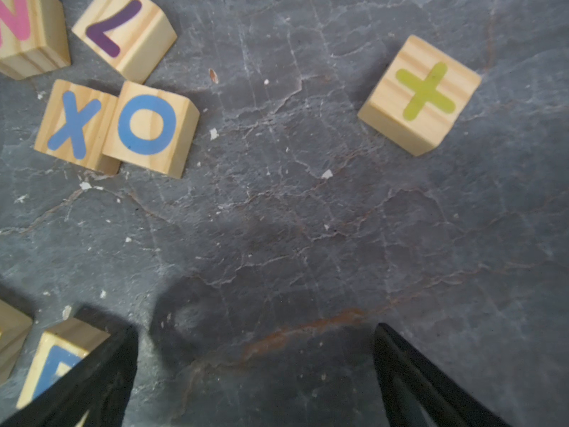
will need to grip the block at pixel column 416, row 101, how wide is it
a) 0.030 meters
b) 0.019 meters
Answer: a
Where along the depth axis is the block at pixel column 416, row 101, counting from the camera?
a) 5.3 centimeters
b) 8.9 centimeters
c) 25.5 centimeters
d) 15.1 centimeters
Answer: b
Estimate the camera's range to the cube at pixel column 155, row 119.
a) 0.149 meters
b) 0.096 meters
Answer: b
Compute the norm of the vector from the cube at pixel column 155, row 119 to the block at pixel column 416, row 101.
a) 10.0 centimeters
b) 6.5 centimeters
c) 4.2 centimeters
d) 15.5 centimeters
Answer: a
